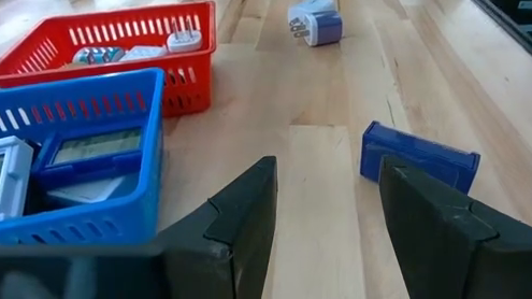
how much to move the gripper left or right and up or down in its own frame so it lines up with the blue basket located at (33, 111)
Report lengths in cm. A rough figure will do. left: 18 centimetres / down: 2 centimetres
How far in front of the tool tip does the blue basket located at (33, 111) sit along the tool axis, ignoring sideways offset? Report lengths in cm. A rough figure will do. 11 centimetres
